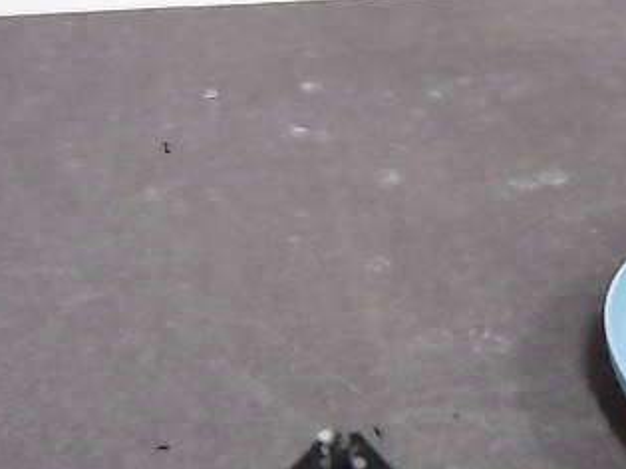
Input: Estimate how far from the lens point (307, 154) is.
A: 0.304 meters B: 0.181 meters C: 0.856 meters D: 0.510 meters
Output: D
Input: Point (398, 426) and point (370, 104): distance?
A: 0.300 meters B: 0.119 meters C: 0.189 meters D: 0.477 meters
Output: A
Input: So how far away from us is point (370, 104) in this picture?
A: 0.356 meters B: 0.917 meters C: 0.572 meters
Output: C
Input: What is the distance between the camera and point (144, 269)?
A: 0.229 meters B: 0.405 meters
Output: B
